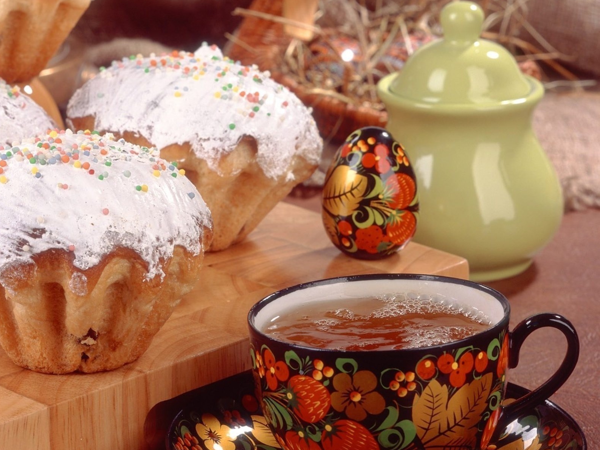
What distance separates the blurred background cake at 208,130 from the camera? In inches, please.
About 25 inches.
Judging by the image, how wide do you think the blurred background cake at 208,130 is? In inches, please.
Just about 4 inches.
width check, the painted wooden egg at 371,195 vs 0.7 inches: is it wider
Yes.
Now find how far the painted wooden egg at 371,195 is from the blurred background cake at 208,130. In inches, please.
Looks like 3 inches.
